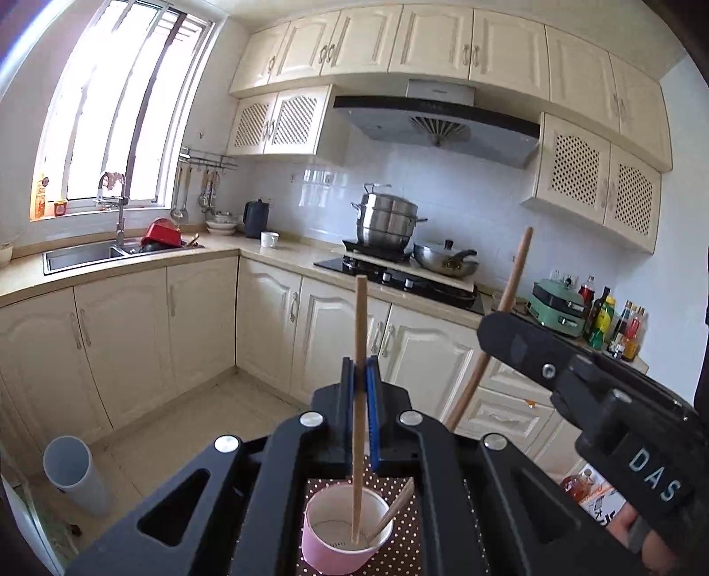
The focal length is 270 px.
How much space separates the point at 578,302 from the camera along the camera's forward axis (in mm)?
837

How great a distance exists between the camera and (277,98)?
4.338 feet

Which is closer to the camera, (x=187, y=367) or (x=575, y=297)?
(x=575, y=297)

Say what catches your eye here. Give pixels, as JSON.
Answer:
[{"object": "wooden chopstick", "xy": [360, 336]}, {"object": "brown dotted mat", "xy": [408, 546]}, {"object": "pink cup", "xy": [341, 549]}, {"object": "grey bin", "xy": [72, 472]}]

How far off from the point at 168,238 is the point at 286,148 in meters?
0.822

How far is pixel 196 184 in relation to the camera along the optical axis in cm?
143.3

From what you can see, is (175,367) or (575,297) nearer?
(575,297)

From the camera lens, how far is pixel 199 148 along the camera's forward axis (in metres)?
1.331

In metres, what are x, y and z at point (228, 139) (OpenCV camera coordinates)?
(-0.886, -1.096, 1.513)

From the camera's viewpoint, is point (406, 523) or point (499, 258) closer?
point (406, 523)

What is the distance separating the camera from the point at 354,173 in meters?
1.581

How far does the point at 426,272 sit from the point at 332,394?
1.073 m

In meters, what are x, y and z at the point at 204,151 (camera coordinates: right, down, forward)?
(-0.981, -0.942, 1.377)

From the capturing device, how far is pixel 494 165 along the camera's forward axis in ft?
4.093

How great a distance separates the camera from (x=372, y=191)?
1.279 metres

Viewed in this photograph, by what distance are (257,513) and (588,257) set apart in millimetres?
1750

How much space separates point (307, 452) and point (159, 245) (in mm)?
1341

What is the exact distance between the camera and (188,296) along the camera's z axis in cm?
105.6
